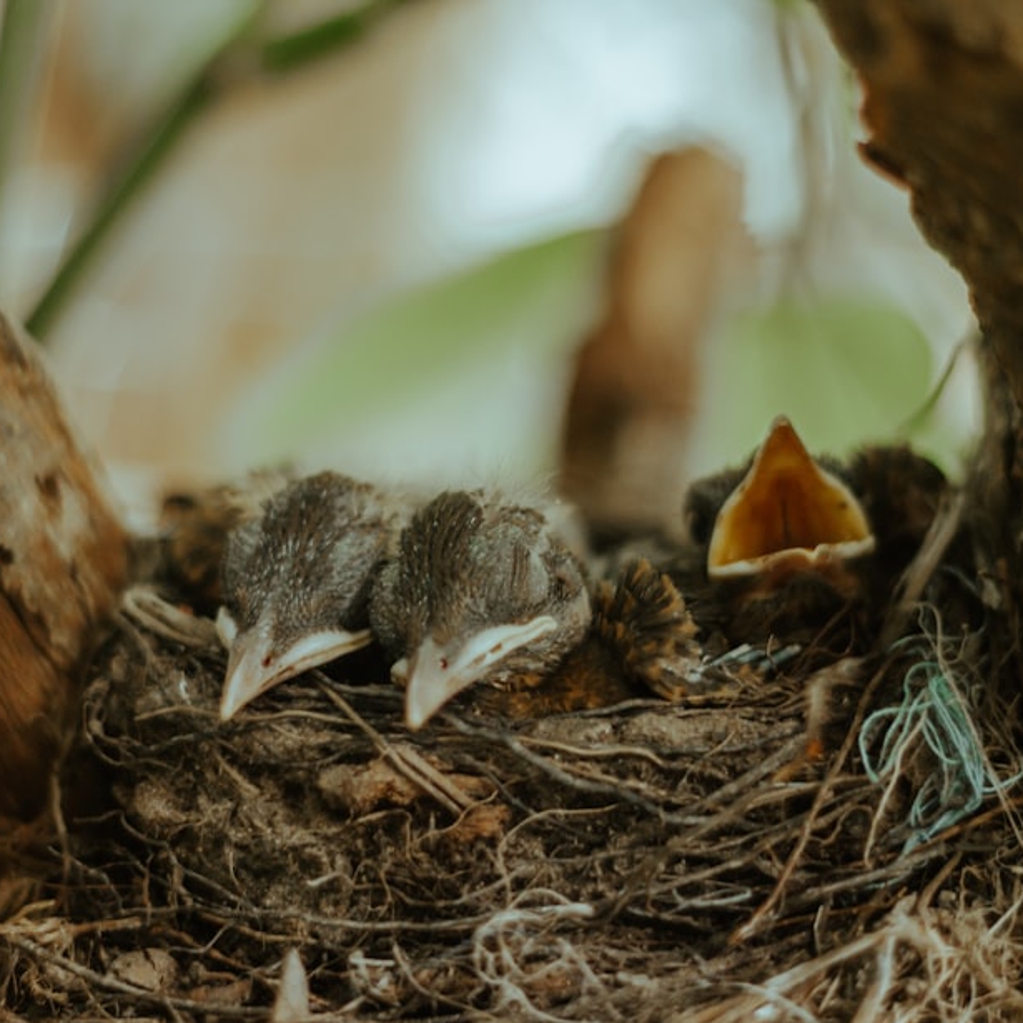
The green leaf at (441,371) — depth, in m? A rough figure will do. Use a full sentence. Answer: In camera coordinates, the green leaf at (441,371) has a depth of 0.47 metres.
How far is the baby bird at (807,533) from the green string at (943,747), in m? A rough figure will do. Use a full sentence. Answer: A straight line from the baby bird at (807,533) to the green string at (943,747) would be 0.05 metres long.
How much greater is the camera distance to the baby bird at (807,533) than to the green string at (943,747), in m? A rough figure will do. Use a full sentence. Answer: The additional distance from the camera to the baby bird at (807,533), beyond the green string at (943,747), is 0.04 metres.
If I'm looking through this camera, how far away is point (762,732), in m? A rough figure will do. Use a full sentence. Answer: From the lens, point (762,732) is about 0.27 metres away.
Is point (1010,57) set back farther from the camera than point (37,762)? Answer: No
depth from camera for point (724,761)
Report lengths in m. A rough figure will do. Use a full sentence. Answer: Seen from the camera, point (724,761) lies at a depth of 0.27 metres.
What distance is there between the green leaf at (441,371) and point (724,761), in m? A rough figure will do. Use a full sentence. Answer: The distance separating the green leaf at (441,371) and point (724,761) is roughly 0.21 metres.
